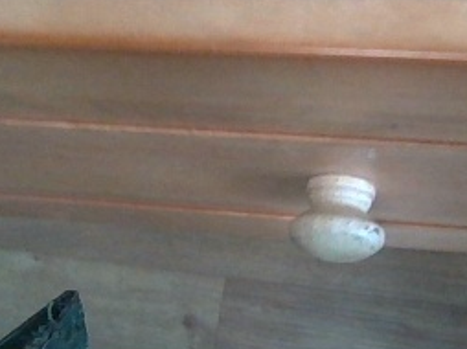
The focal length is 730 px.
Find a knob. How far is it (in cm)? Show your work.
Pixel: (335, 230)
Edge pixels: (337, 175), (337, 261)
Size in the image = 261 - 175 = 86 px
True size ~ 2.2 cm
Distance from the camera = focal length * true size / size in the image = 730 * 2.2 / 86 = 18.7 cm
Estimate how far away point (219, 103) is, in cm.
15.9
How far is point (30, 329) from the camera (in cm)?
8.8
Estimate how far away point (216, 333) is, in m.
0.521
